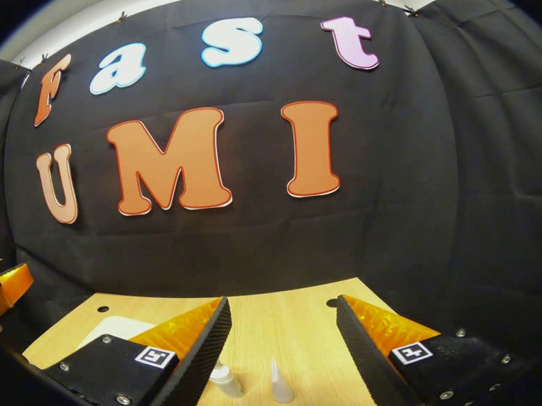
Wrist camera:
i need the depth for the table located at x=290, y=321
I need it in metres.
Roughly 0.595 m from the viewpoint.
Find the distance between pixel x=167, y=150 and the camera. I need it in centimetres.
59.4 cm or so.
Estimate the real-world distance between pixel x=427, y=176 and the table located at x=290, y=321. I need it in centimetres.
I'd say 71.6 cm.
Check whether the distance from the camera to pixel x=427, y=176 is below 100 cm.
Yes.
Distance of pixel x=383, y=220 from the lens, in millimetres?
772 mm or so.
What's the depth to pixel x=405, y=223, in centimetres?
Somewhere near 72.9 cm.
